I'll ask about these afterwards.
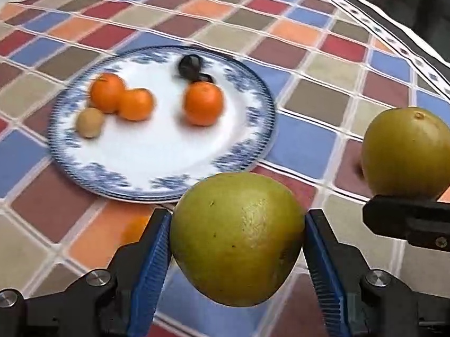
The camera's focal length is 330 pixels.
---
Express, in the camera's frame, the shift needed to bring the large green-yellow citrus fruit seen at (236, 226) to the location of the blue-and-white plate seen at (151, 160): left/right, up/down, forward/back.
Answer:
left 7.3 cm, up 0.7 cm and forward 17.1 cm
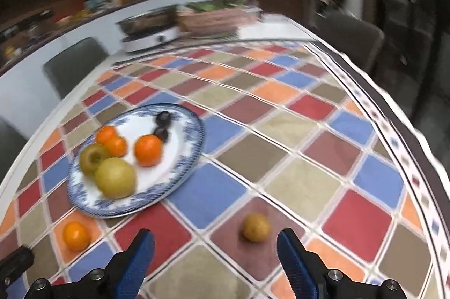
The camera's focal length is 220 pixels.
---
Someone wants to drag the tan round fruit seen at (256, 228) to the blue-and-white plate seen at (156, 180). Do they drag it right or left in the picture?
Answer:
left
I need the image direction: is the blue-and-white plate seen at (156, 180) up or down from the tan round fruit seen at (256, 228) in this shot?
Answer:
up
